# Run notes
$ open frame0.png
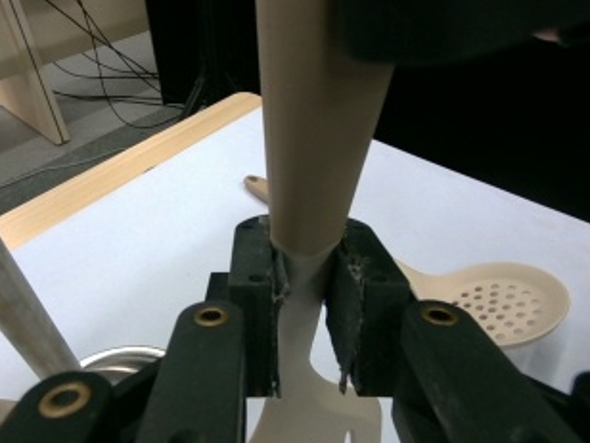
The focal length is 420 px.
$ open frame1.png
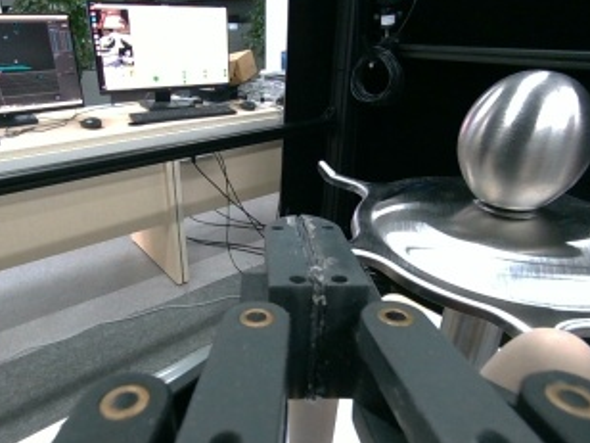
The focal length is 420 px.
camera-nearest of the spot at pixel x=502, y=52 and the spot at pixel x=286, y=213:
the spot at pixel x=502, y=52
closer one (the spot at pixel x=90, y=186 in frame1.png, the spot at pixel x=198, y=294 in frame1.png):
the spot at pixel x=90, y=186 in frame1.png
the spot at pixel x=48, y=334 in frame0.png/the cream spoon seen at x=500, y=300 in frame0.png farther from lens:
the cream spoon seen at x=500, y=300 in frame0.png
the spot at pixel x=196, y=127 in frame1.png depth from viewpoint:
1593 mm
